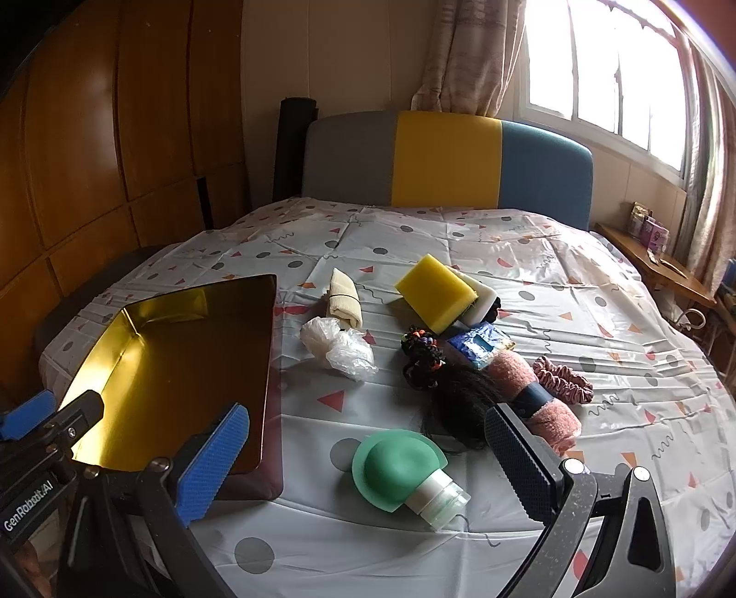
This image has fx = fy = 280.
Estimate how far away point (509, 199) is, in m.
0.804
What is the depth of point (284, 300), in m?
0.397
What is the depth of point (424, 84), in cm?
82.1
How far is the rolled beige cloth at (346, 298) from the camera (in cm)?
35.9
